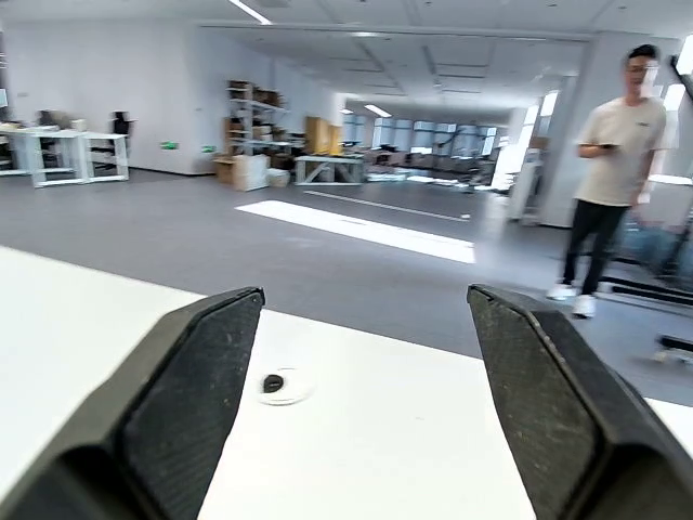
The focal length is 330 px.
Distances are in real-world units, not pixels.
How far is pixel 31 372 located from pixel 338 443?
1.050ft

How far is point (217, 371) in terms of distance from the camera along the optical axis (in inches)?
2.97

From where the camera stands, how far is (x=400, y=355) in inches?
16.35

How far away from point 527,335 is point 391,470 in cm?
24.9

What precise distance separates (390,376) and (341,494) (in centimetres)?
14.6

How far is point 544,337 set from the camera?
0.065 meters

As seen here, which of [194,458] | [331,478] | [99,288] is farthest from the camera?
[99,288]

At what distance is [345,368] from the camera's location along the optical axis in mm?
381

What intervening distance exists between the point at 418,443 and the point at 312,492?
102 mm

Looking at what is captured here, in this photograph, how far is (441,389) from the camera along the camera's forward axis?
36.5 centimetres

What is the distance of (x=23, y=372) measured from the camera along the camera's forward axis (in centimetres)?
32.9

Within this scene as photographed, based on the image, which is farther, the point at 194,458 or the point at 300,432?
the point at 300,432

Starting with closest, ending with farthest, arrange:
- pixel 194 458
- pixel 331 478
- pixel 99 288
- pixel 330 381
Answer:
pixel 194 458 < pixel 331 478 < pixel 330 381 < pixel 99 288

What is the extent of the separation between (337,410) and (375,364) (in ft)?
0.280

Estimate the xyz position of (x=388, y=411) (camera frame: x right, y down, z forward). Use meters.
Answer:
(0.028, 0.135, 0.329)

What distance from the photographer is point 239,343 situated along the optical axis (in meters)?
0.088

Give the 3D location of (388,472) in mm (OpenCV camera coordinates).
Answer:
(22, 160, 267)

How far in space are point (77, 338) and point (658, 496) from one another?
1.679 ft

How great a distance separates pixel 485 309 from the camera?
0.297 ft

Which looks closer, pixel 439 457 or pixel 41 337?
pixel 439 457

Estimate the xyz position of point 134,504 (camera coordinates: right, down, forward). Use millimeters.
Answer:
(-39, 40, 57)

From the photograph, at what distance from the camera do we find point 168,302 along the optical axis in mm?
482

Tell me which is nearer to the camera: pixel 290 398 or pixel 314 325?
pixel 290 398
